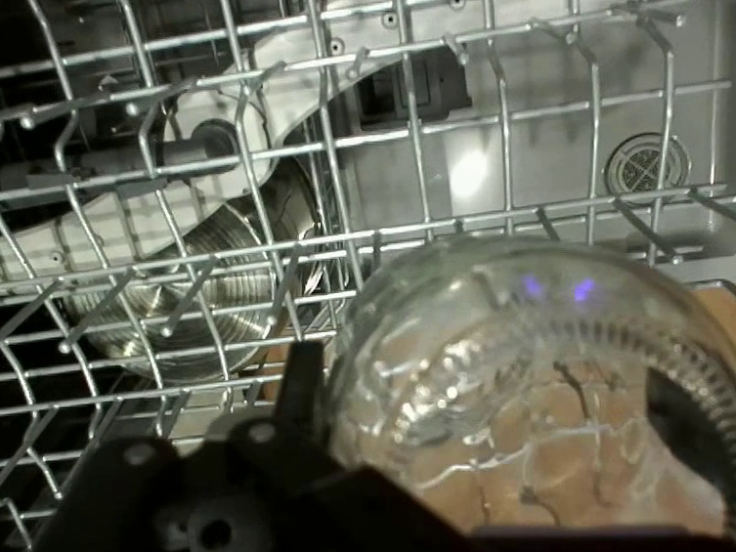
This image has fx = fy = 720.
How much more distant than the point at (x=667, y=425) is the point at (x=705, y=19), in mm? Return JSON.
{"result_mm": 551}

Is the point at (x=492, y=153) nearer than 1700 mm to the camera or not? Return JSON.
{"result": true}

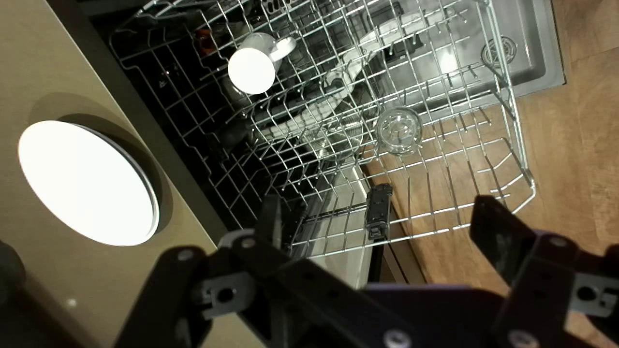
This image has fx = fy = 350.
How much more distant than the point at (x=388, y=205) is the point at (x=527, y=150), in mm? Return JSON.
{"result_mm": 543}

Is the point at (x=536, y=268) nearer than 62 mm to the camera or not? Return JSON.
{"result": false}

